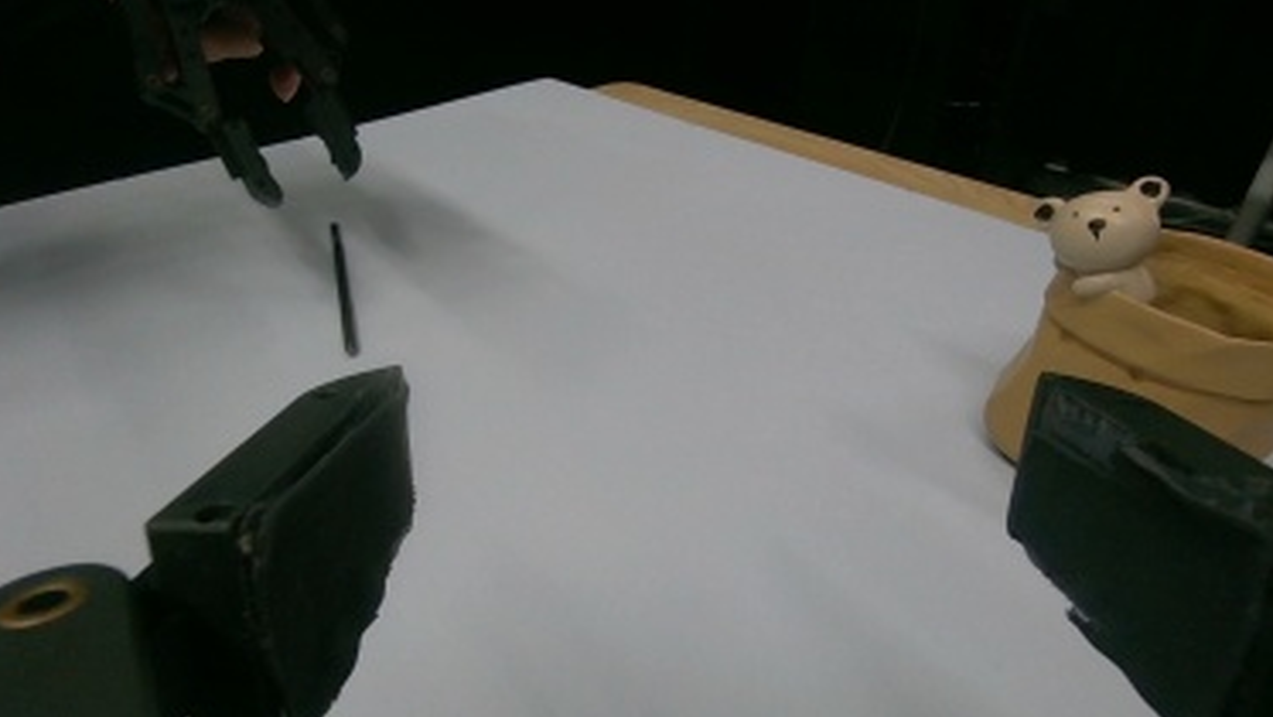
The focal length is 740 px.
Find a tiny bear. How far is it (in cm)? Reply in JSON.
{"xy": [1104, 227], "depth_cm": 21.5}
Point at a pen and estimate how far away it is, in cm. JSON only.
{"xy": [339, 250], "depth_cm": 42.0}
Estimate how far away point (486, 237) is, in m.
0.44
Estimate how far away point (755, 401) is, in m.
0.31
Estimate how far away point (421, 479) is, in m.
0.28
